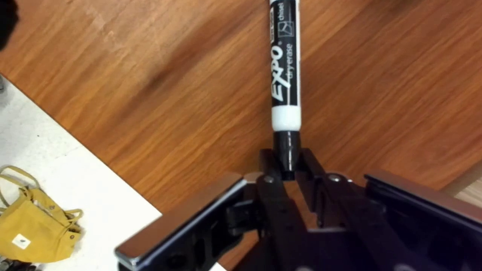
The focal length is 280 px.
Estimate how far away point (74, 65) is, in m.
0.194
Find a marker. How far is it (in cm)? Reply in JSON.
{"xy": [292, 147], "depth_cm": 16.1}
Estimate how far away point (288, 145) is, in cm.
16.1
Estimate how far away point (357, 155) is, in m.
0.215
